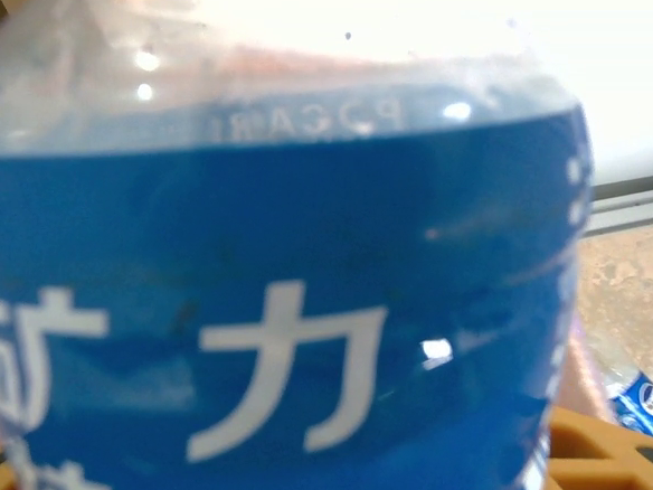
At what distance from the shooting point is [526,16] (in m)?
0.356

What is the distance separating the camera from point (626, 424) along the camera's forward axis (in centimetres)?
36.9

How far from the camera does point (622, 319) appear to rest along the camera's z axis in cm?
47.0

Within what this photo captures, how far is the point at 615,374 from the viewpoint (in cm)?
37.6

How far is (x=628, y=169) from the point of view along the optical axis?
0.610 metres

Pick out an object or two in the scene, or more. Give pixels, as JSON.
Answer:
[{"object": "blue label", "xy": [273, 310]}]

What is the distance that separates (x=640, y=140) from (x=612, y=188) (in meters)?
0.076

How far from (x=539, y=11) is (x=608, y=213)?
11.99 inches

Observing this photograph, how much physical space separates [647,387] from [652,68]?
314 mm

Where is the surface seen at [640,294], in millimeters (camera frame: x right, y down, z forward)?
(346, 55, 487)

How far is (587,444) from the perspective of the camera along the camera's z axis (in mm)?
65

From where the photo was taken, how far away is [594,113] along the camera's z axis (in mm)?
487

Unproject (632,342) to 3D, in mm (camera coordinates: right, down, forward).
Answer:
(316, 101, 457)

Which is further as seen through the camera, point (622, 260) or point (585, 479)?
point (622, 260)

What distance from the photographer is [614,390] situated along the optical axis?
370 mm

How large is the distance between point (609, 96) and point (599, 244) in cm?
16.7

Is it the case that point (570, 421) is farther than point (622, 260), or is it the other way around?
point (622, 260)
